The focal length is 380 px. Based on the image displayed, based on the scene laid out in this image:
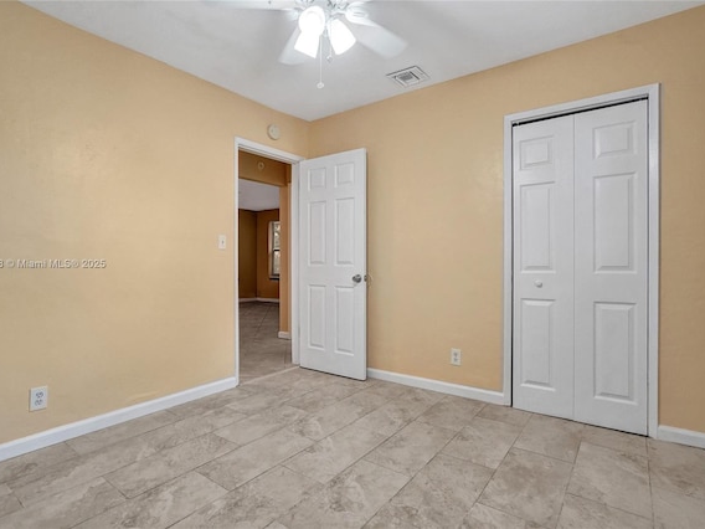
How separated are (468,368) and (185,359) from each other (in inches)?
88.1

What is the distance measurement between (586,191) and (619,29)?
103 cm

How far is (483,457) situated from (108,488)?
1.92m

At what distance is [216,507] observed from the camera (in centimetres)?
166

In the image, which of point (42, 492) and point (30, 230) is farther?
point (30, 230)

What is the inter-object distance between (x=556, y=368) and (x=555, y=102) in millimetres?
1863

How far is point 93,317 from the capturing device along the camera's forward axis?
2.43 meters

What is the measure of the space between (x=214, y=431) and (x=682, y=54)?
3680 millimetres

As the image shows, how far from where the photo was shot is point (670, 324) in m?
2.33

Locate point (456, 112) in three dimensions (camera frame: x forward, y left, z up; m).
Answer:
(3.11, -0.84, 1.24)

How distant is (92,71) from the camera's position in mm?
2424

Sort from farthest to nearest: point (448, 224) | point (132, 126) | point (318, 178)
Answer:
1. point (318, 178)
2. point (448, 224)
3. point (132, 126)

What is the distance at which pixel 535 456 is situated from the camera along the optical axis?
84.2 inches

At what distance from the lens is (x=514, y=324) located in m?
2.85

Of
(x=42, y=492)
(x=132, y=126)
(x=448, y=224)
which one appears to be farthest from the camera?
(x=448, y=224)

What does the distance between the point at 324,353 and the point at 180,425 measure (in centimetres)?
153

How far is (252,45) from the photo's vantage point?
8.43 ft

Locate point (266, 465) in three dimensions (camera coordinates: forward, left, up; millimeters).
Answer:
(2013, 462, -1070)

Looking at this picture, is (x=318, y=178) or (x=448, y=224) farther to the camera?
(x=318, y=178)

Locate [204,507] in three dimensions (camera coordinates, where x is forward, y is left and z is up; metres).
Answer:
(1.66, 0.66, -1.07)

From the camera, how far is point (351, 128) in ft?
12.2

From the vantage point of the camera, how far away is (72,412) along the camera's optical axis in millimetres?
2319
